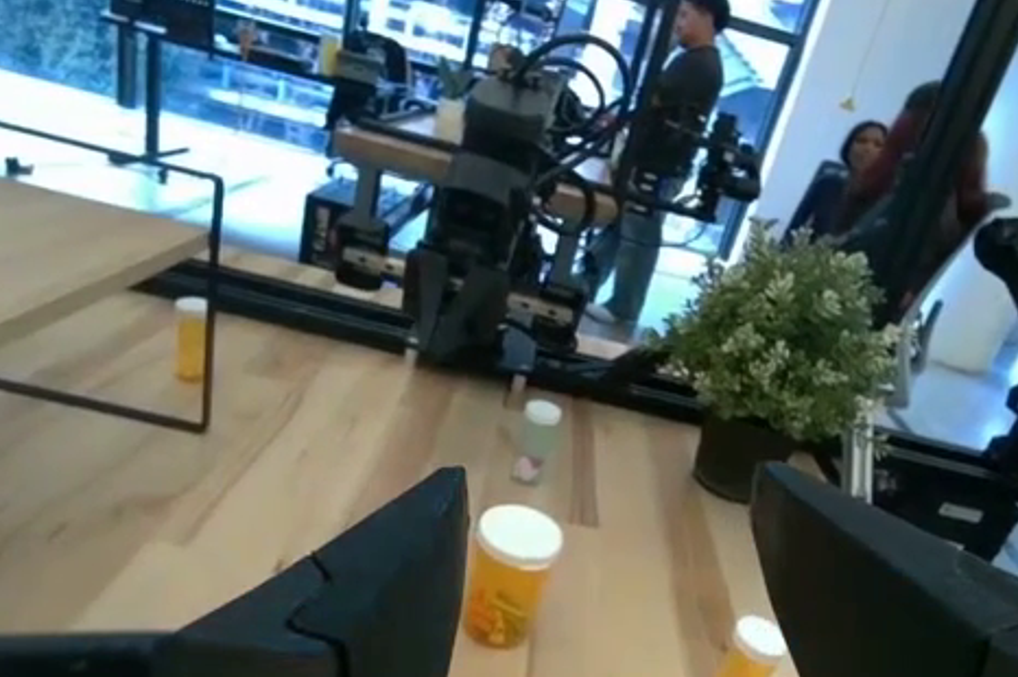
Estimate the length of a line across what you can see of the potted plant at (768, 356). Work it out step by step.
Physical size: about 15.3 cm
Edge pixels: (697, 285), (842, 430)
Size in pixels = sqrt((842 - 697)^2 + (430 - 285)^2) = 205 px
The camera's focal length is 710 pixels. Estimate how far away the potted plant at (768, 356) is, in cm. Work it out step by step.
Distance = focal length * physical size / size in pixels = 710 * 15.3 / 205 = 53.0 cm
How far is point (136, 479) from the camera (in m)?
0.436
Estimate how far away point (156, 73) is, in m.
3.710
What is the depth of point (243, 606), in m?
0.064
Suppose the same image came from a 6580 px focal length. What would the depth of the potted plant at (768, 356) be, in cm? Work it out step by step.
Distance = focal length * physical size / size in pixels = 6580 * 15.3 / 205 = 491.1 cm
